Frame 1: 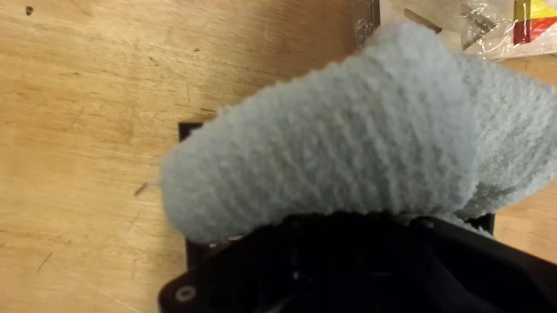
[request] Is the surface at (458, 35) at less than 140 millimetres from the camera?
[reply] No.
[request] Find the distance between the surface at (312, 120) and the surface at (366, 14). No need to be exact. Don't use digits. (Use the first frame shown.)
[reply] One hundred eighty-six millimetres.
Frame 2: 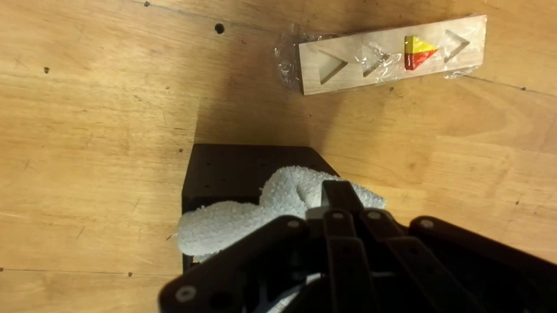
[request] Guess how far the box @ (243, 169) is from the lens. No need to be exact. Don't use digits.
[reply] Two hundred eighty-five millimetres.
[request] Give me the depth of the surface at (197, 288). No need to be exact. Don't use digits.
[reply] Eighty-seven millimetres.
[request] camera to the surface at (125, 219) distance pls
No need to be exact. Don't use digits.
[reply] Three hundred sixty-four millimetres.
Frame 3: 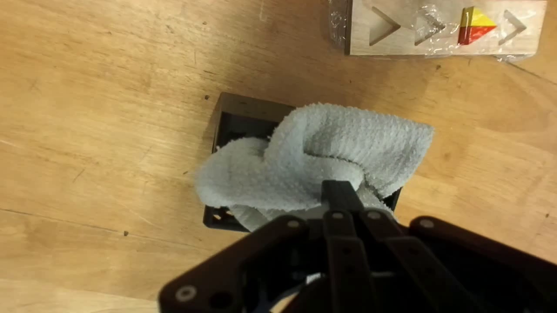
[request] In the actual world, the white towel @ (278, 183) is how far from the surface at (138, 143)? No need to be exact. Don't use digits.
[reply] Two hundred five millimetres.
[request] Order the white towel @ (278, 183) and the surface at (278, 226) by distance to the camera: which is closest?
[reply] The surface at (278, 226).
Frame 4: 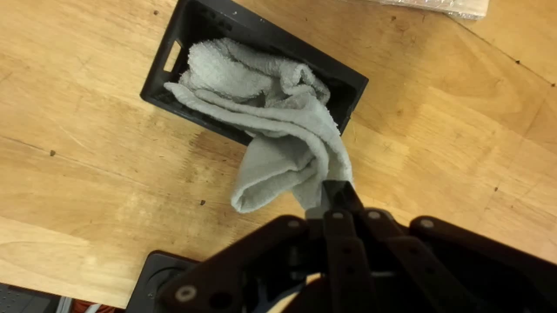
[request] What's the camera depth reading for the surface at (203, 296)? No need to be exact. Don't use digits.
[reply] Eighty-five millimetres.
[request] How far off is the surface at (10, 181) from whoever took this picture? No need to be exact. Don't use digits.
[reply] Three hundred ten millimetres.
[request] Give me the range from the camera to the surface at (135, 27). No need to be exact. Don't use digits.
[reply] Three hundred four millimetres.
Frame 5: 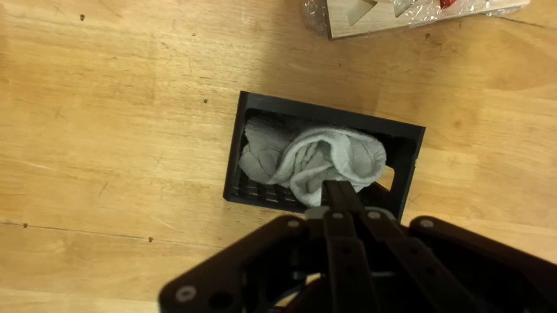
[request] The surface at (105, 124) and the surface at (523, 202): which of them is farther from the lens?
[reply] The surface at (523, 202).
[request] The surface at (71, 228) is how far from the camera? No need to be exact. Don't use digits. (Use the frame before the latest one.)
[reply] Three hundred thirty-two millimetres.
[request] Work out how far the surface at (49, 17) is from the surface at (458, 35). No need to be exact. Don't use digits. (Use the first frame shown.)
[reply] Two hundred ninety-eight millimetres.
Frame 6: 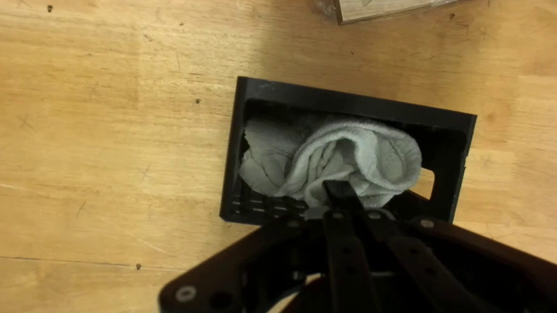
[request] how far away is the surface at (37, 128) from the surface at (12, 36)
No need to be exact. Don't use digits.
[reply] Seventy-nine millimetres.
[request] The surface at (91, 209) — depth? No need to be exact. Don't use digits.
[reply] Two hundred ninety-eight millimetres.
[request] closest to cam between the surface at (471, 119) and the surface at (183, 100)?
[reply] The surface at (471, 119).
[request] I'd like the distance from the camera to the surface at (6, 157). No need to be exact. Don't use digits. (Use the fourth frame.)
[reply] Three hundred five millimetres.
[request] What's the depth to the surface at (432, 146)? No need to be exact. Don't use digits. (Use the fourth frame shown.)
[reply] Four hundred four millimetres.
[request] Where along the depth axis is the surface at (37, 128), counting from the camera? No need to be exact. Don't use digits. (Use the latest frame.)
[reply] Two hundred eighty-four millimetres.
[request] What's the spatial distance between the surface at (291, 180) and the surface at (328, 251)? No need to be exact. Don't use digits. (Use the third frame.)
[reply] Seventy-six millimetres.
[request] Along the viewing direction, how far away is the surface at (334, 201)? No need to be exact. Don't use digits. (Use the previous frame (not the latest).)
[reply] One hundred forty-three millimetres.
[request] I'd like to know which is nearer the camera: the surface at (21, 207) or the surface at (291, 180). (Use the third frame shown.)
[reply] The surface at (291, 180).
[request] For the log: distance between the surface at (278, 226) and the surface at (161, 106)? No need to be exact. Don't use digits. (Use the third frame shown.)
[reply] Two hundred thirty-eight millimetres.
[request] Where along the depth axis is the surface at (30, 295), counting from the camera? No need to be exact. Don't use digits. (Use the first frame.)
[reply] Two hundred thirty-nine millimetres.
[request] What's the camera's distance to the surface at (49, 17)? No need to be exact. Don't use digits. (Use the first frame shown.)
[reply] Two hundred fifteen millimetres.
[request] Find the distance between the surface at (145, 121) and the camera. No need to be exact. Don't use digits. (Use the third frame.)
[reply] Three hundred thirteen millimetres.
